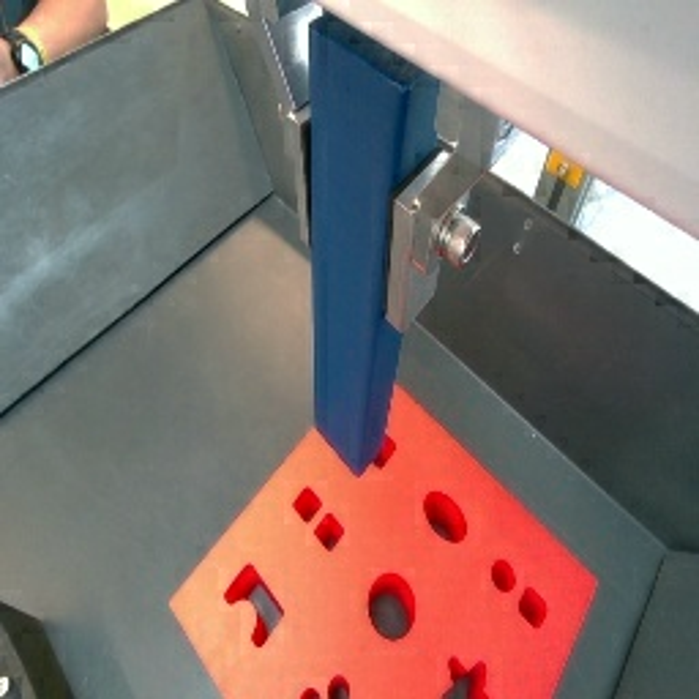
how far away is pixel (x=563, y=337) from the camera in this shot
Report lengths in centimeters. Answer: That's 38.4cm.
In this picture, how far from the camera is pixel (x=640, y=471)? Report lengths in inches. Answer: The camera is 14.7in from pixel (x=640, y=471).
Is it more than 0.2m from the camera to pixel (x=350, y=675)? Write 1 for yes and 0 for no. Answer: 1
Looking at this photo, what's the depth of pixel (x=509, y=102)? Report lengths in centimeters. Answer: About 6.9cm from the camera.
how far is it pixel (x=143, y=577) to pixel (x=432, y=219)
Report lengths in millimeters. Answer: The distance is about 366mm.
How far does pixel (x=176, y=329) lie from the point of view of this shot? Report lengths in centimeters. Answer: 48.7cm.
